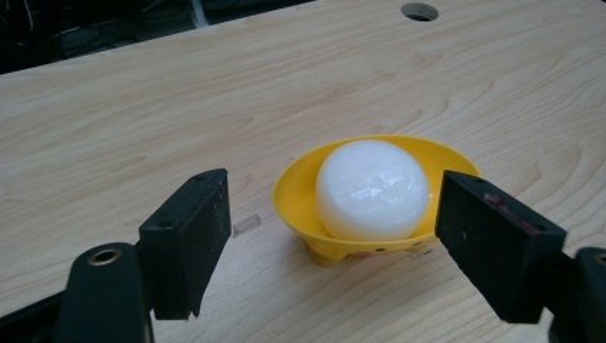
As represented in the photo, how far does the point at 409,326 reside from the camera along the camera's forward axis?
19.1 cm

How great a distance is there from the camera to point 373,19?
15.77 inches

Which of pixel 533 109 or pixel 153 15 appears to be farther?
pixel 153 15

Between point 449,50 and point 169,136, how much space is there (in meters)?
0.323

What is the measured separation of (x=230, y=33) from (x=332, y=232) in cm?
29.9

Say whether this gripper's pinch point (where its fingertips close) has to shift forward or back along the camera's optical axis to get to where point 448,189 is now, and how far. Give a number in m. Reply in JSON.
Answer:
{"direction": "back", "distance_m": 0.020}

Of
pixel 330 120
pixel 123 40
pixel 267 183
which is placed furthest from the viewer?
pixel 123 40

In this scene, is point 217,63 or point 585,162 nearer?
point 585,162

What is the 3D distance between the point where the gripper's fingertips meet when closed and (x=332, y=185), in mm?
63

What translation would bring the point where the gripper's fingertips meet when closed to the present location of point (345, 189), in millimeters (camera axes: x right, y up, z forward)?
(14, -2, 60)

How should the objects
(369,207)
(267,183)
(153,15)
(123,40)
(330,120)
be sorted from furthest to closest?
1. (153,15)
2. (123,40)
3. (330,120)
4. (267,183)
5. (369,207)

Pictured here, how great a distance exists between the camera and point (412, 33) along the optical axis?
1.250 ft

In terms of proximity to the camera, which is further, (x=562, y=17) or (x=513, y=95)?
(x=562, y=17)

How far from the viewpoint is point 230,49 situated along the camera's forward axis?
356 millimetres

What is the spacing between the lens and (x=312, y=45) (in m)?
0.363

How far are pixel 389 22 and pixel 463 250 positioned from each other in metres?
0.382

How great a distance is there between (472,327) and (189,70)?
0.337 meters

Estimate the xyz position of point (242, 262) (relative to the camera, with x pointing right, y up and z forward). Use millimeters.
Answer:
(-42, -62, 212)

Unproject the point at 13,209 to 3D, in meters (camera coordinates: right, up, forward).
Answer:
(-0.218, -0.028, 0.232)

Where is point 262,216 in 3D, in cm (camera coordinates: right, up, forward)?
(-3.1, -3.3, 23.3)

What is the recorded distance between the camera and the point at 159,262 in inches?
2.62

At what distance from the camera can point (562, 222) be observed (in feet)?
0.766

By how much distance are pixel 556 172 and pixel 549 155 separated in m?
0.019

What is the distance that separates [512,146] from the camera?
0.277m

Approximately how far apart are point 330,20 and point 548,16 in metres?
0.294

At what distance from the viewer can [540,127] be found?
0.952ft

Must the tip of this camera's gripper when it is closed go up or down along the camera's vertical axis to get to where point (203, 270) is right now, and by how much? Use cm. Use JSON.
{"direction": "down", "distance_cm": 1.7}
